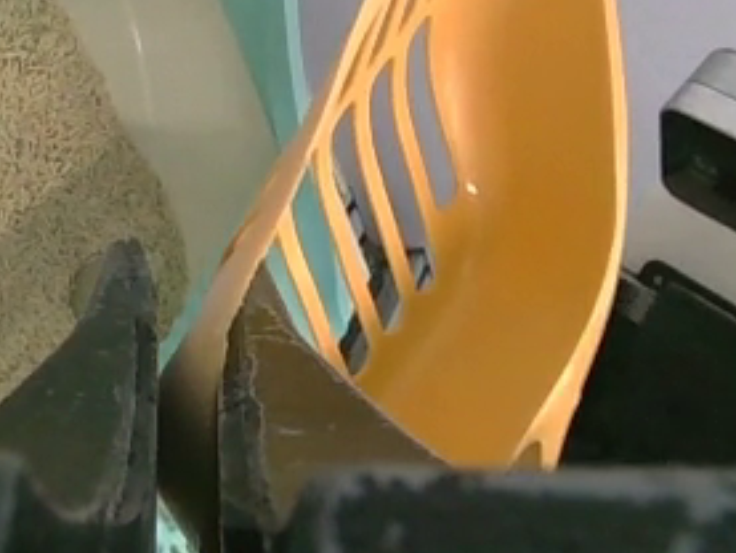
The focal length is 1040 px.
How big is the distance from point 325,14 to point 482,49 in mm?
571

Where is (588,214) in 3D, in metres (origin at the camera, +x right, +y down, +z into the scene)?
(0.041, -0.012, 0.202)

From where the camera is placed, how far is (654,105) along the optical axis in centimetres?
71.7

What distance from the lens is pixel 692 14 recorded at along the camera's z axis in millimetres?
672

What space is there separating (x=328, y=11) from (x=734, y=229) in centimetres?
51.1

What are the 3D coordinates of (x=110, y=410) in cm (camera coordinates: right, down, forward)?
(-2.2, 1.1, 8.8)

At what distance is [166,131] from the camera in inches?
19.13

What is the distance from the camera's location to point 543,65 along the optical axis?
0.640 feet

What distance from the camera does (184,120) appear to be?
0.478 m

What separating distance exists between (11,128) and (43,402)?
1.216 feet

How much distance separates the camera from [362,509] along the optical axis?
4.1cm

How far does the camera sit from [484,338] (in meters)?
0.205

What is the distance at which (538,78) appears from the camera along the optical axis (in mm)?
196

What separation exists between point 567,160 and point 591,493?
0.557 feet

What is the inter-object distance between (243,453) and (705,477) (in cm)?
5.0

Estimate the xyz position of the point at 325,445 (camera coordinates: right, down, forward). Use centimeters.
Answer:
(-0.4, 1.3, 8.3)

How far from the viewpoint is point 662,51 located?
69.4 cm
